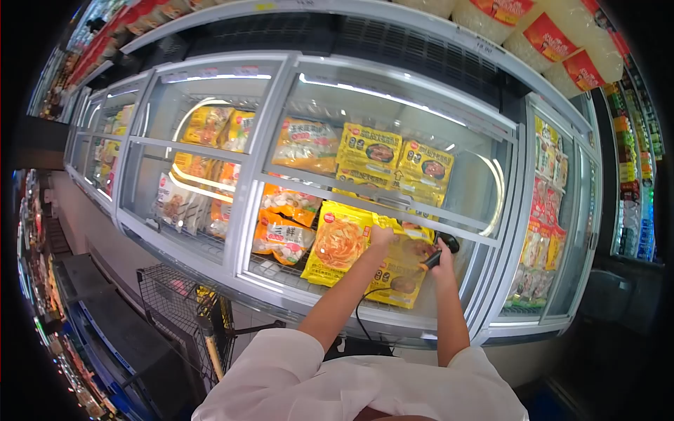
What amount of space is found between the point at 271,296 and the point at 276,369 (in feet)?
1.090

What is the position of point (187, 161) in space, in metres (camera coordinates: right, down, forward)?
(-0.756, -0.226, 0.824)

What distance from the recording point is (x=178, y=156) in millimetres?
819

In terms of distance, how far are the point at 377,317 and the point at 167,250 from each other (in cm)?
63.1

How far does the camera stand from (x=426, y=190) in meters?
0.792

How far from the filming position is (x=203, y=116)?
828 mm

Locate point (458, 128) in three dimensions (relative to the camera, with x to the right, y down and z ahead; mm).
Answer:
(431, -301, 686)

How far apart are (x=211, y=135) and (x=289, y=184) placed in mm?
671

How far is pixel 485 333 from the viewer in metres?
0.477

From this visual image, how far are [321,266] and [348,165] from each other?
377 millimetres

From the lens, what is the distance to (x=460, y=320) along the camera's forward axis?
16.35 inches

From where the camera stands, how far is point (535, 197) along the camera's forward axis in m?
0.826

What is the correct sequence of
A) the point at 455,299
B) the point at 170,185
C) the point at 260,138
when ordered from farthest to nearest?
the point at 170,185 → the point at 260,138 → the point at 455,299

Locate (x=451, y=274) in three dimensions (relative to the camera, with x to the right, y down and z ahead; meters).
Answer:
(0.279, 0.170, 0.487)

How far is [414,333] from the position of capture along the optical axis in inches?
24.82

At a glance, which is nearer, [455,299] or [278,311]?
[455,299]

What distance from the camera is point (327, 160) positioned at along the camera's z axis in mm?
884

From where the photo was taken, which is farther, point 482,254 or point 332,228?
point 332,228

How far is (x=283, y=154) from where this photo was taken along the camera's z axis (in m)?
0.867

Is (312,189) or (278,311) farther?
(278,311)

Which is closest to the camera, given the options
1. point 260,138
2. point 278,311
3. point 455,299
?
point 455,299

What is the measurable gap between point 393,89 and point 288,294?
62.1 cm

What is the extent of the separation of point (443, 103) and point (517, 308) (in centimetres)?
79.7
